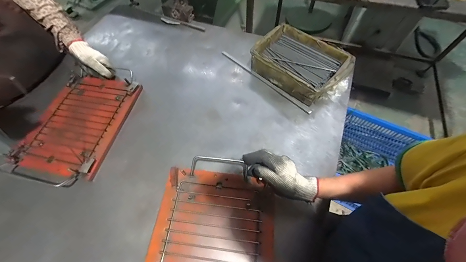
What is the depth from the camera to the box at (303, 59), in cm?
59.1
